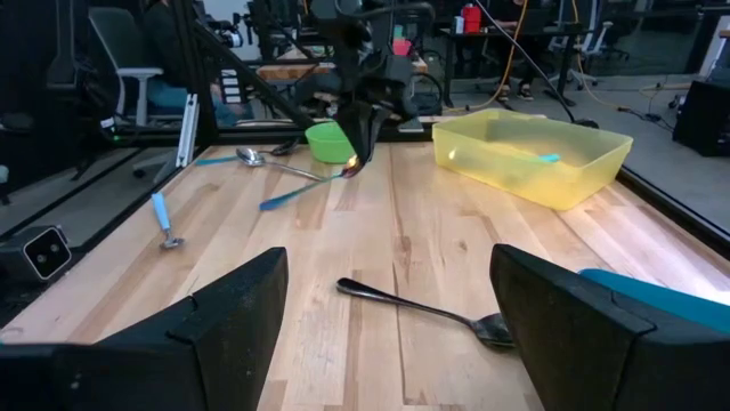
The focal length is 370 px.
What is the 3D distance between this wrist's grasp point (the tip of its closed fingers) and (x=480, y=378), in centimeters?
22.5

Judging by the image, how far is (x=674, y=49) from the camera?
4.33 m

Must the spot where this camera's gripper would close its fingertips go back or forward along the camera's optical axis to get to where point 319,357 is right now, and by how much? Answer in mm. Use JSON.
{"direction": "forward", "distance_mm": 196}

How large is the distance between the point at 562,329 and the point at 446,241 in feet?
1.21

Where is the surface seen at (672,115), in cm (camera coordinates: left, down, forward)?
(-289.9, -81.8, 342.8)

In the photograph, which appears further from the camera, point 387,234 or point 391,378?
point 387,234

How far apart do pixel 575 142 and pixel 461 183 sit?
0.21 m

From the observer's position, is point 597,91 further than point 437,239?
Yes

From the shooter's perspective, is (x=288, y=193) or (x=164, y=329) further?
(x=288, y=193)

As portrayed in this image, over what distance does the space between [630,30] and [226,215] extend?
17.994 feet

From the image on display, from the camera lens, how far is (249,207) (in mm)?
533

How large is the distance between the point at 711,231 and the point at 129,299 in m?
0.64

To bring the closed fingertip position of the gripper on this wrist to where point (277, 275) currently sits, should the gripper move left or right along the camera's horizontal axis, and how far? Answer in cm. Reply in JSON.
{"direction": "left", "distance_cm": 3.2}

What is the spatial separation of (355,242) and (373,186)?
15.3cm

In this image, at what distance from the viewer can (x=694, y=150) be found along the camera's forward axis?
109.53 inches

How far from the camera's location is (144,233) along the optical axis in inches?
18.73

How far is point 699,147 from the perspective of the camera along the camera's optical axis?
2.74 metres

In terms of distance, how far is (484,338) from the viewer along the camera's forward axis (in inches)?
12.27

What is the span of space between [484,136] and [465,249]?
14.46 inches

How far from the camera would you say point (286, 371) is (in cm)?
29.4

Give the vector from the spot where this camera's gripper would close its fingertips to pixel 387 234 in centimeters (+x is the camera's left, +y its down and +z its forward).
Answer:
(-2.1, 2.0, 35.2)

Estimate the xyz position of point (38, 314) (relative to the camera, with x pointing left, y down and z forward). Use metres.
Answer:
(0.309, 0.106, 0.351)

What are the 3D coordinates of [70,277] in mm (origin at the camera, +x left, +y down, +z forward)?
(316, 81, 398)

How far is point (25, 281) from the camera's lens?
0.38 m

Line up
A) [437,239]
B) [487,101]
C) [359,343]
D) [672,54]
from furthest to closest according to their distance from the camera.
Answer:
[672,54] → [487,101] → [437,239] → [359,343]

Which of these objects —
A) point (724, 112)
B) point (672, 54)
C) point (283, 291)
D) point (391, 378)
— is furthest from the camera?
point (672, 54)

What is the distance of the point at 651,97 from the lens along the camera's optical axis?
385.1cm
